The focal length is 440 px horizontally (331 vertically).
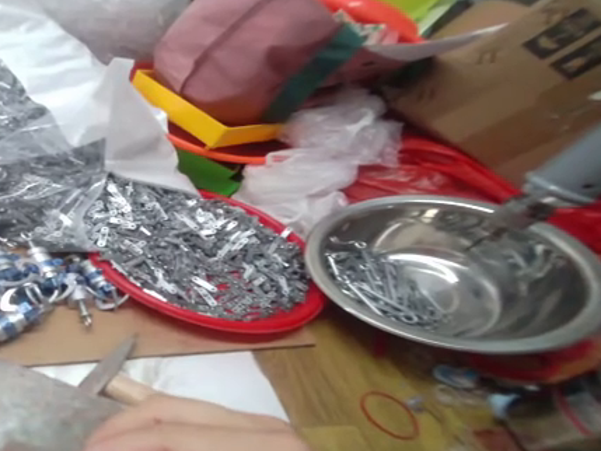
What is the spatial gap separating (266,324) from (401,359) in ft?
0.444

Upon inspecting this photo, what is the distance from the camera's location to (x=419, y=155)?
57.9 centimetres

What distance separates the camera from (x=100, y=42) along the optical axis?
0.470 m

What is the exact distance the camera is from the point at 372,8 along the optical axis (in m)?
0.493

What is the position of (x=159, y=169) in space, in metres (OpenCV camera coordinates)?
(-0.131, -0.074, 0.419)

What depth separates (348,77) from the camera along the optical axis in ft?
1.728

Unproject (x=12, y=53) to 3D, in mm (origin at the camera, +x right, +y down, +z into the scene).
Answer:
(-230, -197, 320)

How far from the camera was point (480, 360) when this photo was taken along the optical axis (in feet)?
1.497

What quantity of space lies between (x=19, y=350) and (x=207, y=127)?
0.333m

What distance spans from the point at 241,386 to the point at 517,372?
246mm

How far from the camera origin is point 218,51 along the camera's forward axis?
42.5cm

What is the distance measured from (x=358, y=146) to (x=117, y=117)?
0.919 feet

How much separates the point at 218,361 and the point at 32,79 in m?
0.339

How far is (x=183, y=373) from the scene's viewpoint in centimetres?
30.6

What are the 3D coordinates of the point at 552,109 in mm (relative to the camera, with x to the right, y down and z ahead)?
(200, -135, 518)

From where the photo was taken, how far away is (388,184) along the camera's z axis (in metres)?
0.563

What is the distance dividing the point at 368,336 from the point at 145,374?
21.9cm

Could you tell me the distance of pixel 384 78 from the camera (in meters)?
0.554
